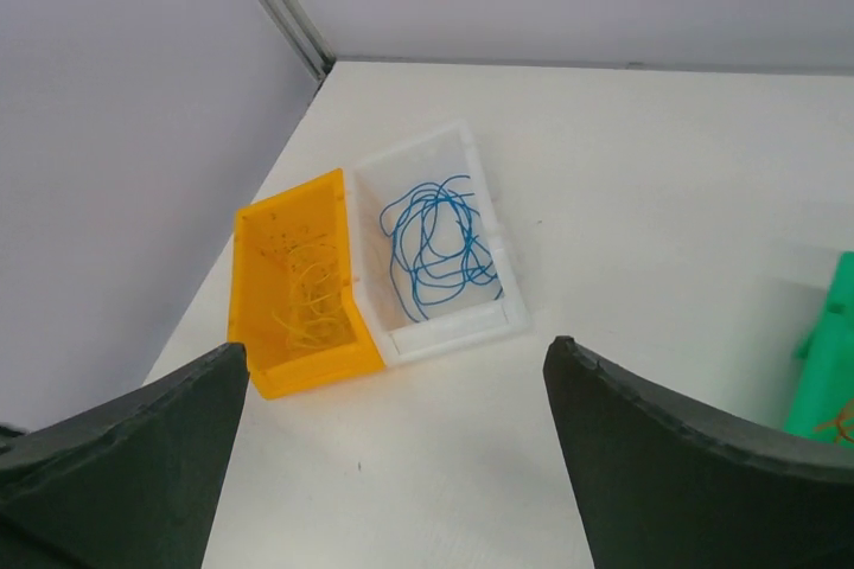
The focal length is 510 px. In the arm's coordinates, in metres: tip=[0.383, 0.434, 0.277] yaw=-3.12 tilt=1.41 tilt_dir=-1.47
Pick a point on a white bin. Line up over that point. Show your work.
White bin: at (454, 337)
Where the gripper would land: (556, 479)
Gap right in the image ≈ -0.058 m
Gap up in the image ≈ 0.106 m
Image right, in the arm's axes = (cos(yaw), sin(yaw)) = (cos(-3.12), sin(-3.12)) = (-1.000, -0.022)
Image up, in the arm's axes = (-sin(yaw), cos(yaw)) = (0.022, -1.000)
Move = gap right × image right + gap up × image up = -0.058 × (-1.000, -0.022) + 0.106 × (0.022, -1.000) = (0.060, -0.105) m
Target = tip + move = (0.383, 0.434) + (0.060, -0.105) = (0.443, 0.329) m
Length of the move = √(0.060² + (-0.105)²) = 0.121 m
Lined up to begin with (within 0.02 m)? 0.121 ≥ 0.02, so no
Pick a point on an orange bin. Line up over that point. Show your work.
Orange bin: at (319, 369)
Where the gripper would land: (556, 479)
Gap right in the image ≈ -0.177 m
Gap up in the image ≈ 0.095 m
Image right, in the arm's axes = (cos(yaw), sin(yaw)) = (cos(-3.12), sin(-3.12)) = (-1.000, -0.022)
Image up, in the arm's axes = (-sin(yaw), cos(yaw)) = (0.022, -1.000)
Move = gap right × image right + gap up × image up = -0.177 × (-1.000, -0.022) + 0.095 × (0.022, -1.000) = (0.179, -0.091) m
Target = tip + move = (0.383, 0.434) + (0.179, -0.091) = (0.562, 0.343) m
Length of the move = √(0.179² + (-0.091)²) = 0.201 m
Lined up to begin with (within 0.02 m)? 0.201 ≥ 0.02, so no
